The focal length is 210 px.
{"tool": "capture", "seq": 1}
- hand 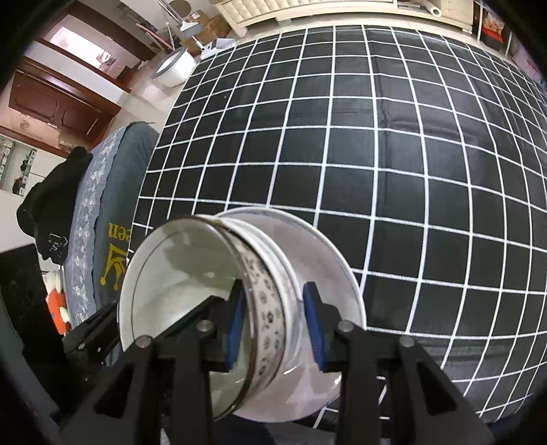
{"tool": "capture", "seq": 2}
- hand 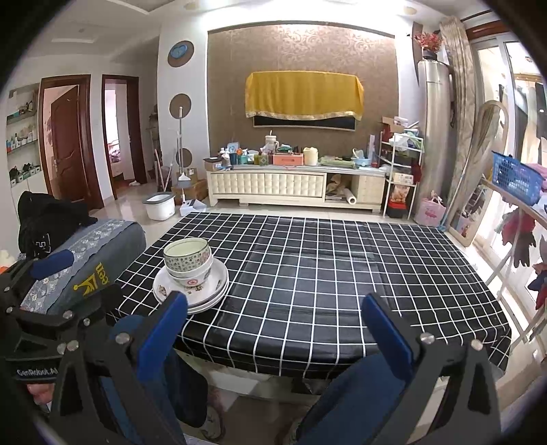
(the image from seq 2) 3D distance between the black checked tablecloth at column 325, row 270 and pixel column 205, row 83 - 222 centimetres.
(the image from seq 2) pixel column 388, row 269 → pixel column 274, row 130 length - 181 centimetres.
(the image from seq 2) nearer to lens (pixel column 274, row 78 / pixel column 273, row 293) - Pixel column 273, row 293.
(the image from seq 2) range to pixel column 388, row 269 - 51 centimetres.
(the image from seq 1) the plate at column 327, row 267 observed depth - 14 centimetres.
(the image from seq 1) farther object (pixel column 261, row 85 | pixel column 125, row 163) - Pixel column 125, row 163.
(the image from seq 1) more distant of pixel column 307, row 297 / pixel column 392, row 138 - Pixel column 392, row 138.
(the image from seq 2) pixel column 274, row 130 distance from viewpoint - 190 centimetres.
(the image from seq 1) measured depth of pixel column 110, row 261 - 42 centimetres.
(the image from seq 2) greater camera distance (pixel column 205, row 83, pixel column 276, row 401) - Pixel column 205, row 83.
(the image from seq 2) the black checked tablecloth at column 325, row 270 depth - 52 centimetres.
